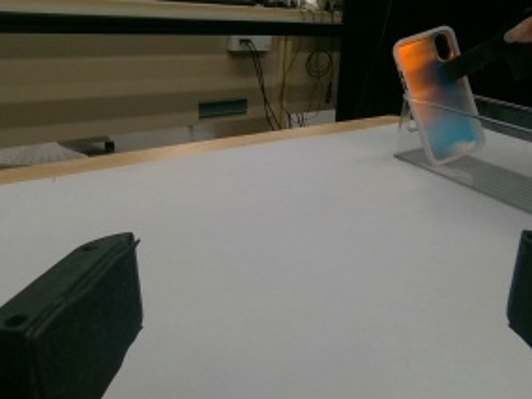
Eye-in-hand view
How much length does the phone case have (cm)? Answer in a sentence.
That's around 14.3 centimetres.
